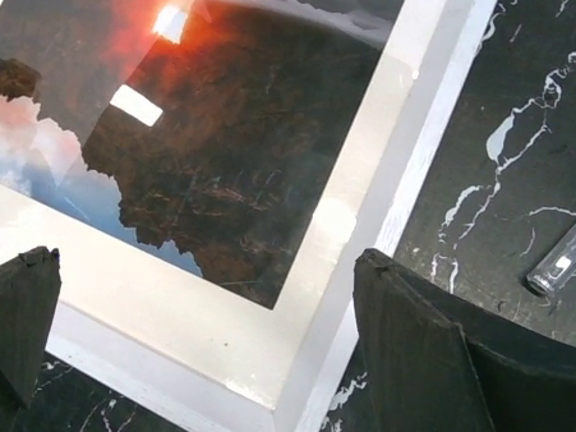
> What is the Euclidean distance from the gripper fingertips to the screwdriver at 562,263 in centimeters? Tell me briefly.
Approximately 19.9 cm.
